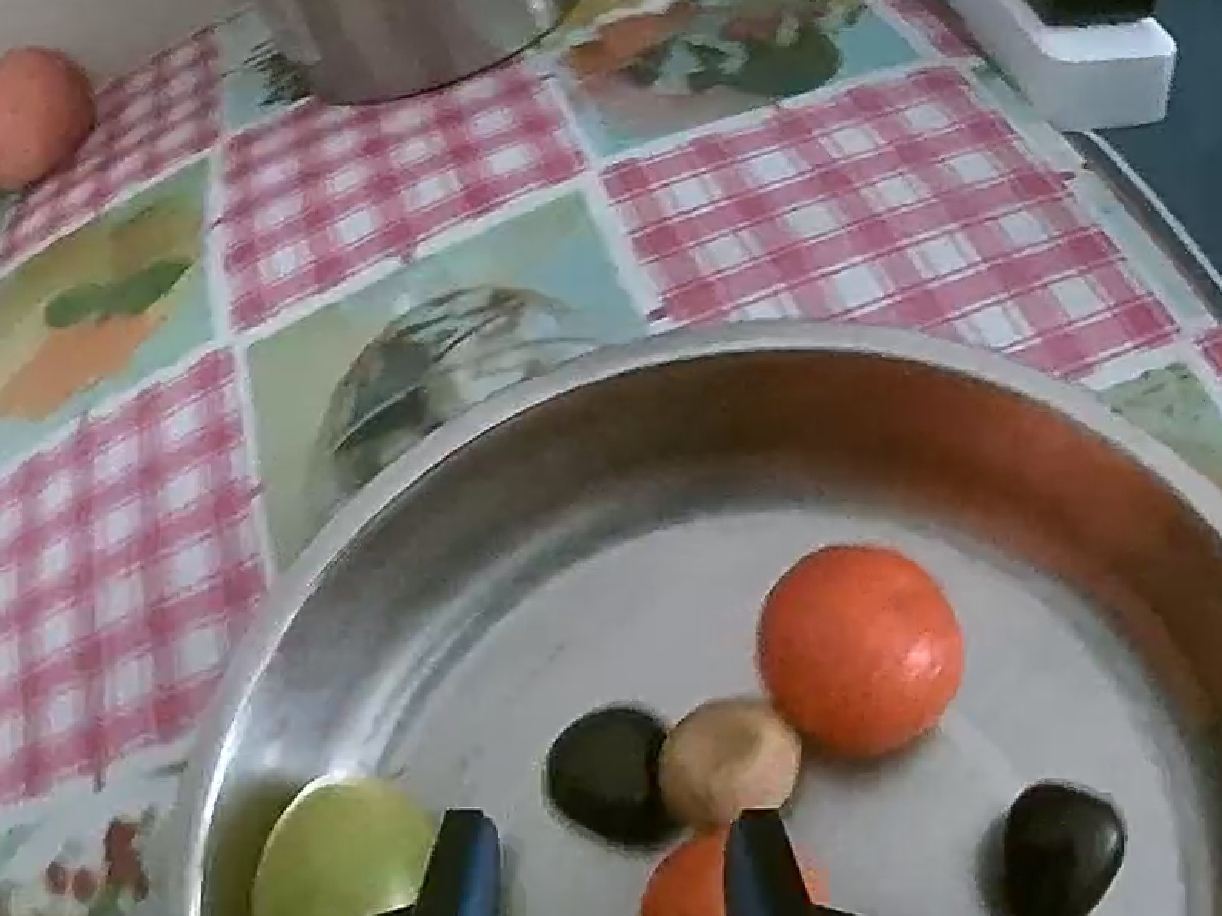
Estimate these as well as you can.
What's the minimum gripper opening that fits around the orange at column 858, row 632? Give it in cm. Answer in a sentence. A gripper closing on the orange at column 858, row 632 needs an opening of about 3.7 cm.
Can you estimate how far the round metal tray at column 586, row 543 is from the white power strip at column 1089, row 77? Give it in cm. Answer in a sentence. The segment joining the white power strip at column 1089, row 77 and the round metal tray at column 586, row 543 has a length of 20.3 cm.
